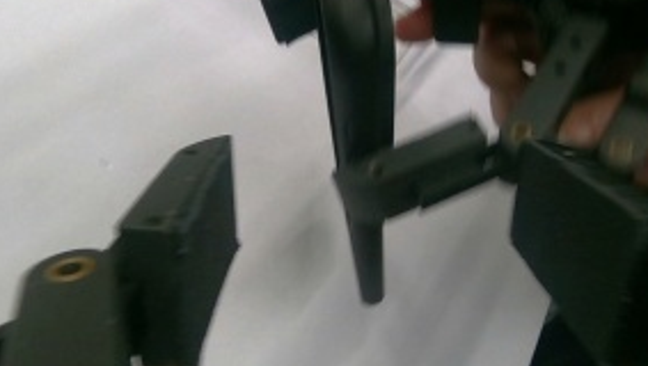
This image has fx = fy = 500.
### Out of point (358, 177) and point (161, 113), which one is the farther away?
point (161, 113)

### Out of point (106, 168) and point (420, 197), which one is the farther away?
point (106, 168)

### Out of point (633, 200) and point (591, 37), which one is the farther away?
point (591, 37)

